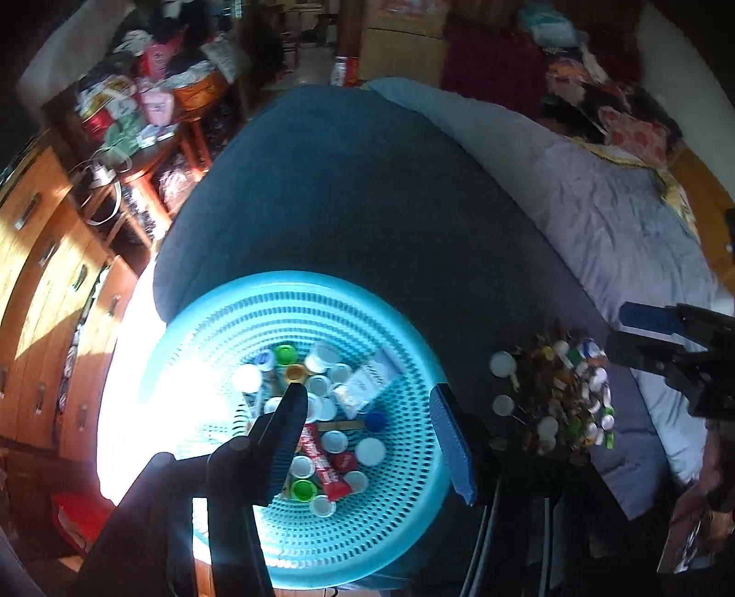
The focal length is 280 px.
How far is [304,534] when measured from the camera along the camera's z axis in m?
0.262

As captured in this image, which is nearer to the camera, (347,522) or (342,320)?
(347,522)

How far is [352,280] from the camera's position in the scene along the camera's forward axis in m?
0.483

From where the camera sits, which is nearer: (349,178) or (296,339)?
(296,339)

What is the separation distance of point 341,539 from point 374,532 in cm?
4.4

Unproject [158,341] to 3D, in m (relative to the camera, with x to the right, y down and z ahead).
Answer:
(-0.264, 0.034, 0.281)

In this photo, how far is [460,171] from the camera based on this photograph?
0.694 m

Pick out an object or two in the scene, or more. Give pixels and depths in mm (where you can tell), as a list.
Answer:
- red tube [322, 464]: 322 mm
- turquoise perforated basket [207, 331]: 332 mm
- dark blue blanket [345, 193]: 579 mm
- white packet [368, 384]: 352 mm
- cluttered side table [138, 115]
- grey quilt [597, 207]

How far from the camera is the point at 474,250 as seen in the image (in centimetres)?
56.5

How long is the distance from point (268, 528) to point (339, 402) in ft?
0.679

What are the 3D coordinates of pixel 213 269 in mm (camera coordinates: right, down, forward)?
(-283, -81, 453)

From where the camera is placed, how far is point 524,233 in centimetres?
62.7

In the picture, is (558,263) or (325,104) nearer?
(558,263)

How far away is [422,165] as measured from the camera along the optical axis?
677 millimetres

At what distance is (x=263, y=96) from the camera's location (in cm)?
183.3

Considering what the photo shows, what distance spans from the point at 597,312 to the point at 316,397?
0.703 meters

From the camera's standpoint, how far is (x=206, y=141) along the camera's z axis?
1094mm

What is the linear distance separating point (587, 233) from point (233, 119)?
6.511 feet
